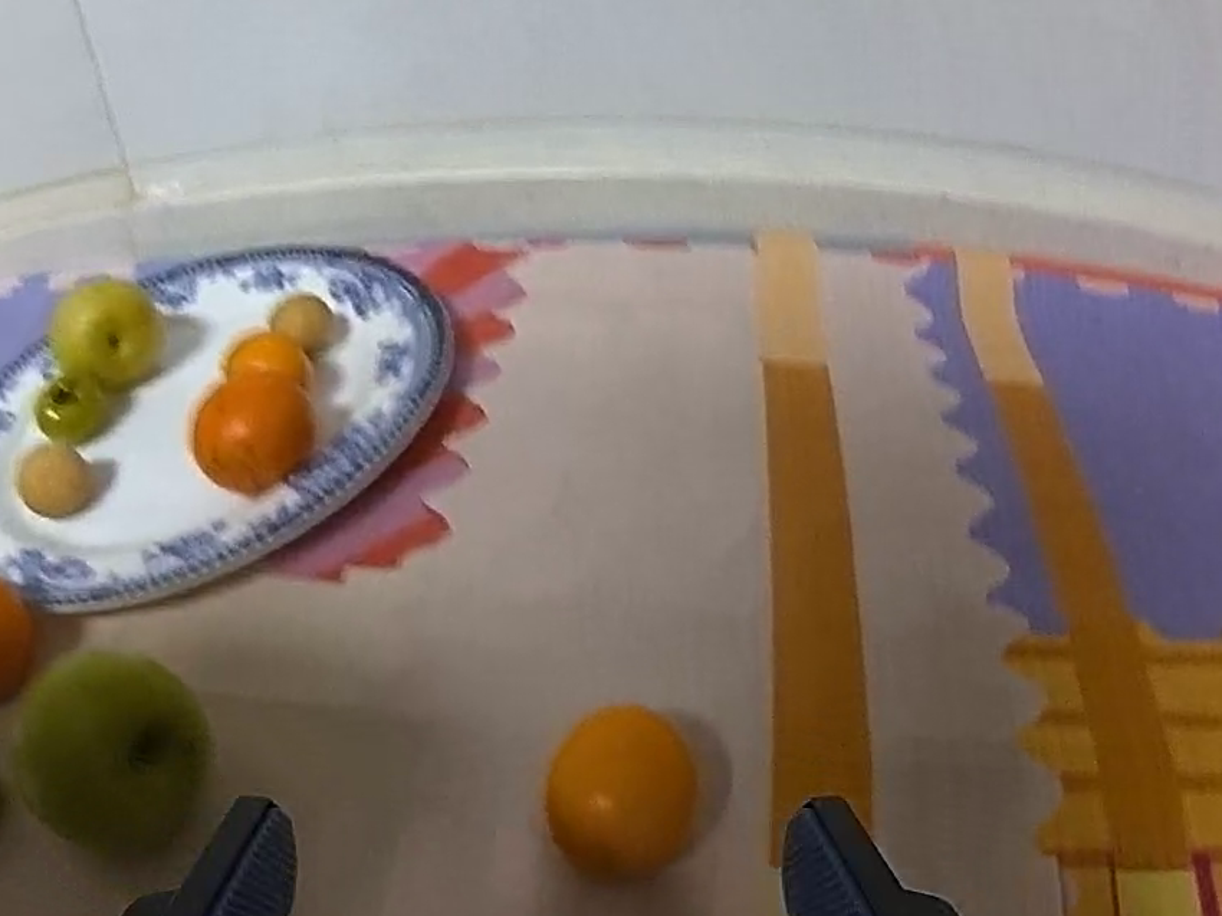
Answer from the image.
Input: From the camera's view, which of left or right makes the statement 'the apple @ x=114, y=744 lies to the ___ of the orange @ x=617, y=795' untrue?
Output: Right.
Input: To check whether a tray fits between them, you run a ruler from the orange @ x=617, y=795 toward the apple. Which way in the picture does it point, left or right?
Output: Left.
